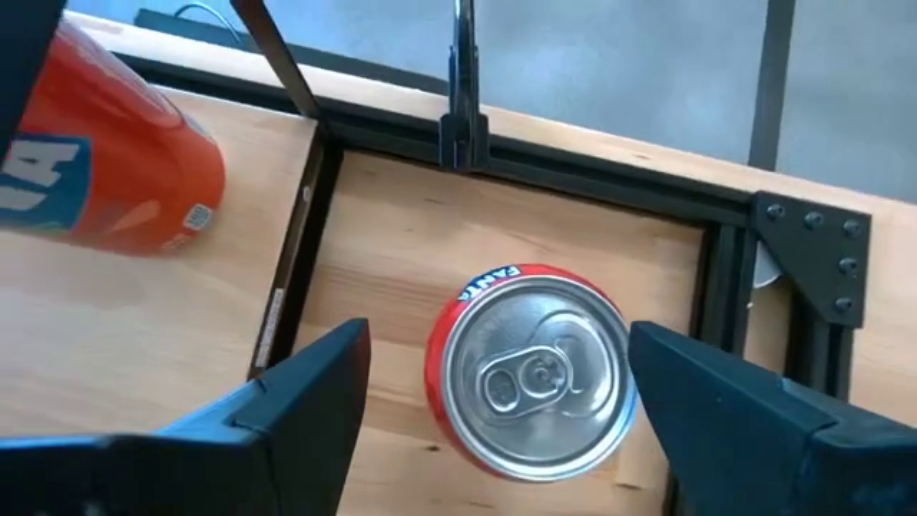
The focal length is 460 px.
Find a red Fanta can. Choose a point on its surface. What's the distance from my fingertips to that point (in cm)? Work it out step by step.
Where the fingertips would meet: pixel (512, 339), depth ≈ 10.9 cm
Red Fanta can: pixel (112, 178), depth ≈ 14.3 cm
Forward = object depth − fingertip depth = 14.3 − 10.9 = 3.4 cm
Right of the fingertips ≈ -12.2 cm
Down from the fingertips ≈ -4.4 cm
Distance = √(forward² + right² + down²) = √(3.4² + (-12.2)² + (-4.4)²) = 13.4 cm
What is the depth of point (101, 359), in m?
0.20
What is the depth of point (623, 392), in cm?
15.1
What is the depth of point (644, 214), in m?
0.26
